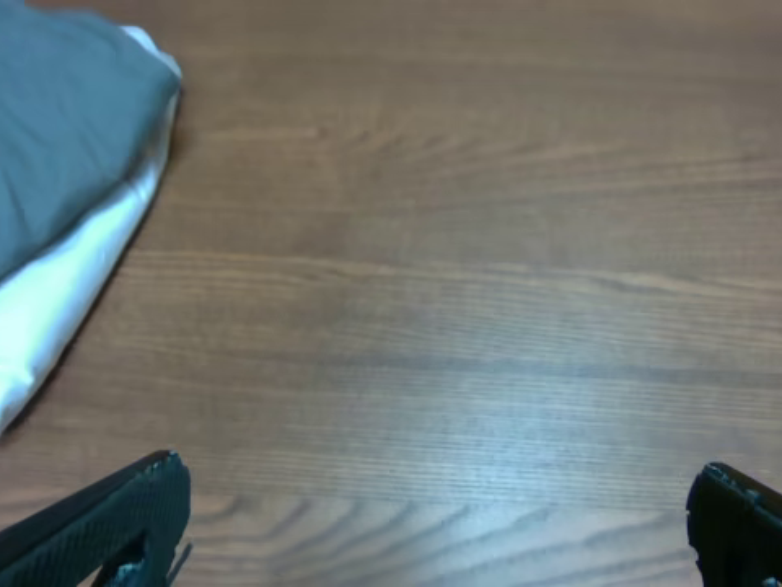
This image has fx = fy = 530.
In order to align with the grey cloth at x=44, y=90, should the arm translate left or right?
Left
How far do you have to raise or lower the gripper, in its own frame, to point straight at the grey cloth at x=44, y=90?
4.3 cm up
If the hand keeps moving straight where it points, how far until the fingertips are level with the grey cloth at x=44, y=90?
27.7 cm
